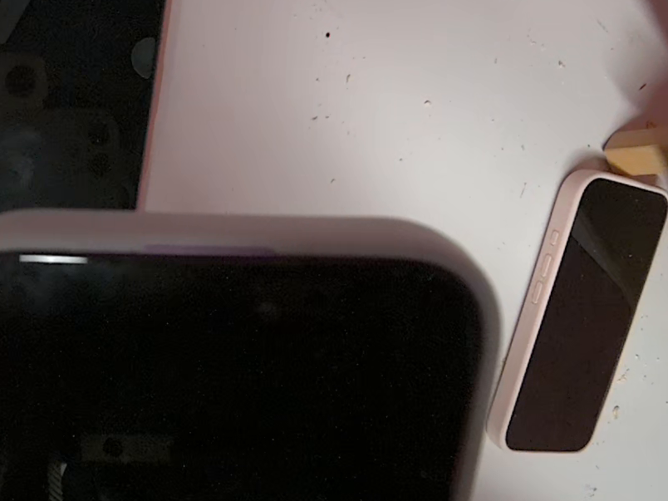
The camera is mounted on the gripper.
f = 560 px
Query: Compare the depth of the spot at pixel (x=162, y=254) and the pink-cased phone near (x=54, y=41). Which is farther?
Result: pink-cased phone near (x=54, y=41)
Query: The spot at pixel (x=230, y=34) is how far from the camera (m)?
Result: 0.218
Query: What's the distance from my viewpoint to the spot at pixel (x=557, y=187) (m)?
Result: 0.333
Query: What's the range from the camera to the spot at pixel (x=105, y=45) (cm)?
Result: 18.4
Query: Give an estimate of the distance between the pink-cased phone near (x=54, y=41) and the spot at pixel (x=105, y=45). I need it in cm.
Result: 1.8
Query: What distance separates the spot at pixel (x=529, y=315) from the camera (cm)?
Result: 34.0
